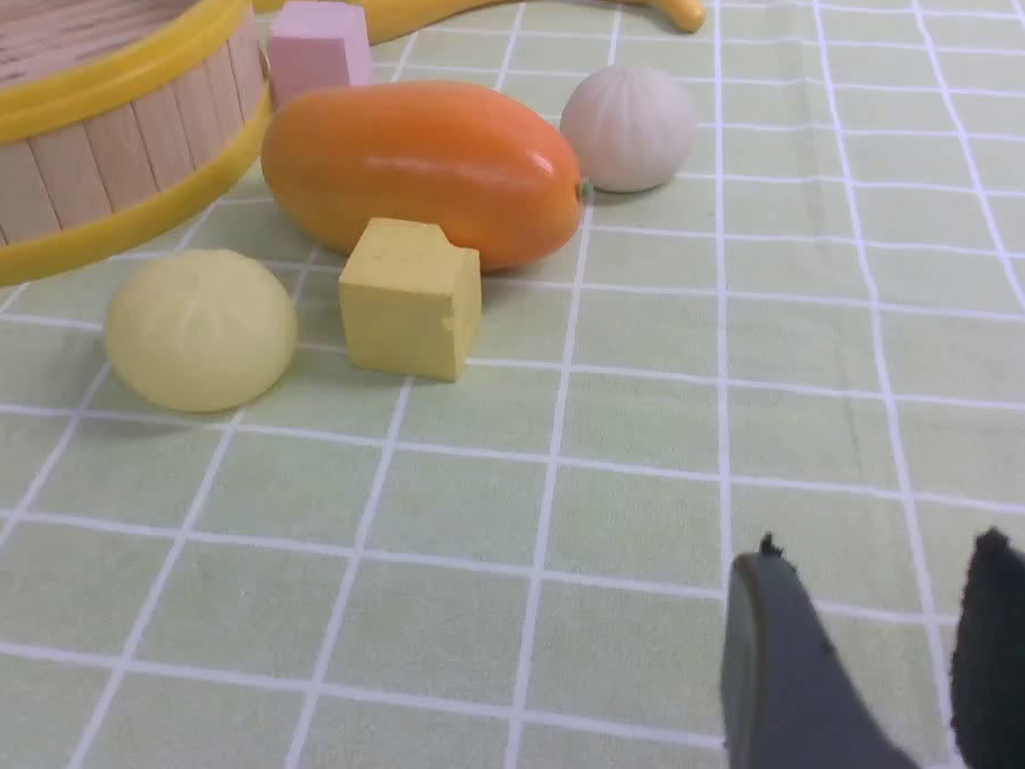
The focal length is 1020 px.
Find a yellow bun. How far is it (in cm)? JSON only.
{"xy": [201, 325], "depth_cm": 28.8}
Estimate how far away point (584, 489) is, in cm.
27.8
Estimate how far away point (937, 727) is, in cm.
22.3
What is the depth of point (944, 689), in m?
0.229
